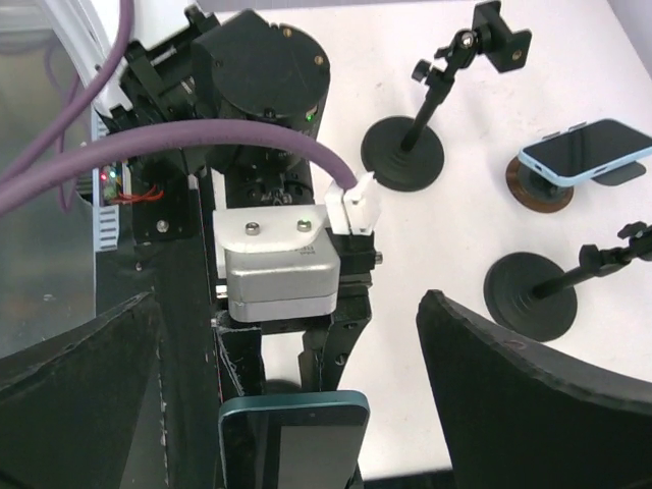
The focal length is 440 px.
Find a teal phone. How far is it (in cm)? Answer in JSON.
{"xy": [289, 433], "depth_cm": 21.6}
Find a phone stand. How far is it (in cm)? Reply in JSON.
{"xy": [400, 147], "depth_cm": 58.9}
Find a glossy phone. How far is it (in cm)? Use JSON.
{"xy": [601, 145], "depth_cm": 50.5}
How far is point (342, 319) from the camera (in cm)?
22.9
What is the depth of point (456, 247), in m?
0.559
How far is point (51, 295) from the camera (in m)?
0.498
